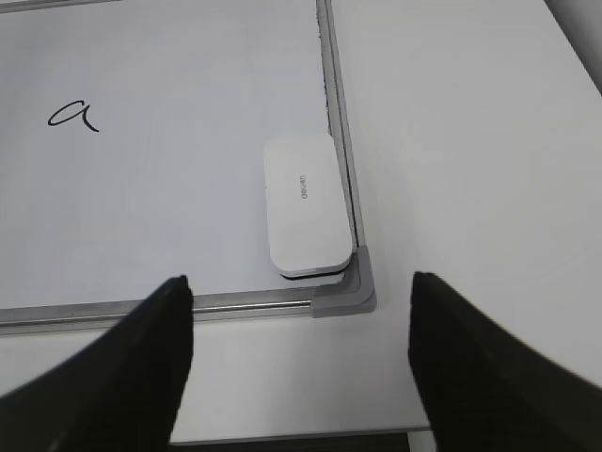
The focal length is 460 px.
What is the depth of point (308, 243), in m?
0.330
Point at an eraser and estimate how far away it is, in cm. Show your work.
Position in the image: (303, 203)
Endpoints: (268, 210), (345, 200)
Span in the image = sqrt((345 - 268)**2 + (210 - 200)**2) = 78 px
Real span ~ 5.9 cm
Distance = focal length * real span / span in the image = 460 * 5.9 / 78 = 34.8 cm
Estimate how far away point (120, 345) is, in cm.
8.4
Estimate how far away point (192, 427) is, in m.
0.301
